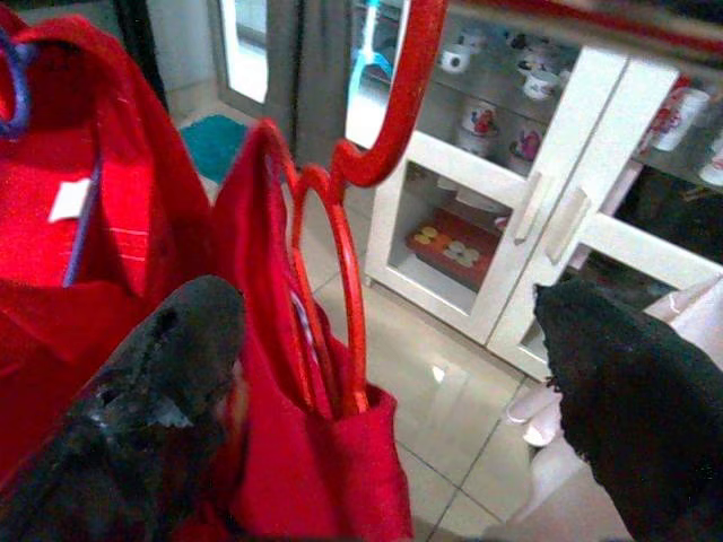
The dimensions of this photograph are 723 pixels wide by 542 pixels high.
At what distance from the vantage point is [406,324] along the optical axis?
1128 mm

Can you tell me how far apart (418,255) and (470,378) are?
1.095 feet

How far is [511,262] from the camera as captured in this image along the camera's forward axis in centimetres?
87.5

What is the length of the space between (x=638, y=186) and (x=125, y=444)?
0.830 metres

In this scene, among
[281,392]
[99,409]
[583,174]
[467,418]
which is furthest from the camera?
[467,418]

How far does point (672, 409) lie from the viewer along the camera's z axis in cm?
6.7

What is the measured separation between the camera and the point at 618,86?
60.4 cm

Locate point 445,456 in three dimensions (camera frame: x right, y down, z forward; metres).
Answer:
(0.171, 0.388, 0.904)

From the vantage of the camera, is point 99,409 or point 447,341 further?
point 447,341

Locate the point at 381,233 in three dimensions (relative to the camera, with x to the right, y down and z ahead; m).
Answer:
(0.049, -0.069, 1.070)

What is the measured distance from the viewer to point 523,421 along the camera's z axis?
0.948 metres

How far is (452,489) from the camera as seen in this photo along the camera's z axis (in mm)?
865

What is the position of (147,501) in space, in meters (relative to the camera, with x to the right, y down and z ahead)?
(-0.030, 0.034, 0.064)

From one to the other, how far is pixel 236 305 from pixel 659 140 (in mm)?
757

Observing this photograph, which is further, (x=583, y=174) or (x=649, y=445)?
(x=583, y=174)

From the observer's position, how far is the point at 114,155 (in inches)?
9.32

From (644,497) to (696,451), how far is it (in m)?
0.013

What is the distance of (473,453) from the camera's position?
90.8 cm

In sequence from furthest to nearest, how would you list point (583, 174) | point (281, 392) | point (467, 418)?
point (467, 418)
point (583, 174)
point (281, 392)

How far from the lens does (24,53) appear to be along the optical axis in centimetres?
20.0

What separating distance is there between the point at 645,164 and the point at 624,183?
0.038 m

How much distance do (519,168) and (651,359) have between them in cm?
89.8

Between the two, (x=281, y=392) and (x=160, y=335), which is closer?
(x=160, y=335)
